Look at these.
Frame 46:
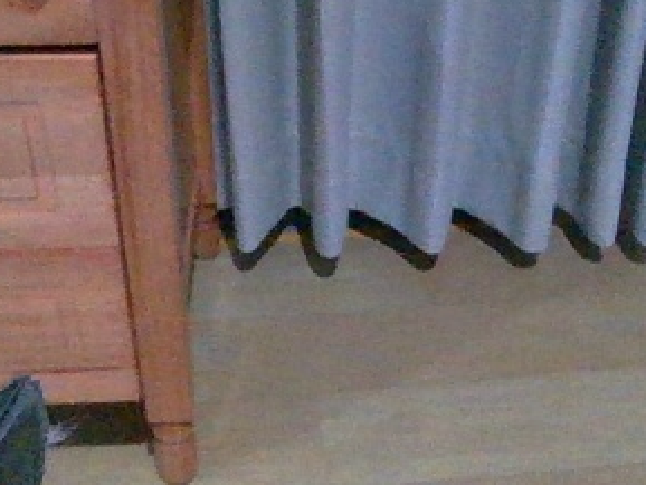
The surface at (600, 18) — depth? 87.8 centimeters.
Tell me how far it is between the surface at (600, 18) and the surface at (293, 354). 46.8 centimeters.
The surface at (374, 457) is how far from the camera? 83.3 centimeters.
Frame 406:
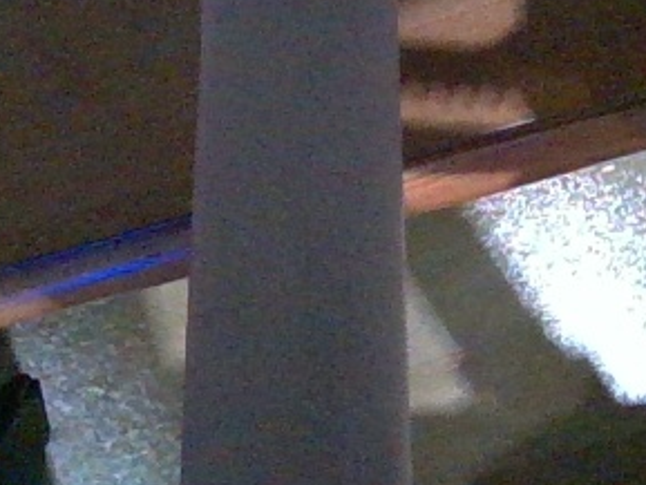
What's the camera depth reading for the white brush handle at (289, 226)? 10.0 centimeters.
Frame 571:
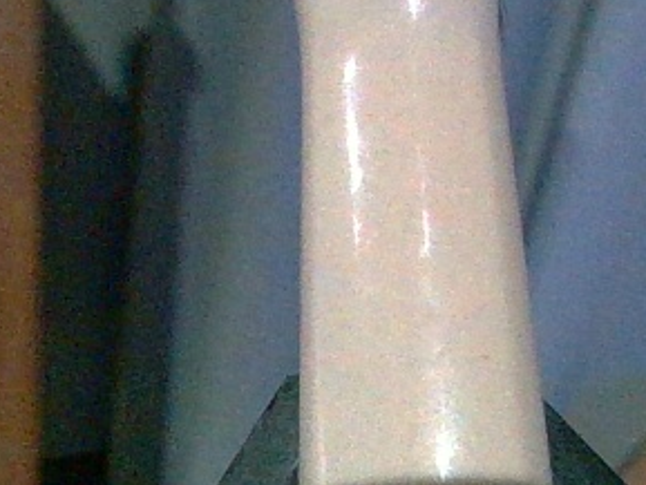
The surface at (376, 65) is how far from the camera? 9.1 centimeters.
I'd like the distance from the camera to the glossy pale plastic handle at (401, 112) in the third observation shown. 8.9 centimeters.
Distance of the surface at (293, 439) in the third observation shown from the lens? 8.4 centimeters.
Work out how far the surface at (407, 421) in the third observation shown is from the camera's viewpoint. 7.7 centimeters.
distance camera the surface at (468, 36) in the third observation 9.3 centimeters.
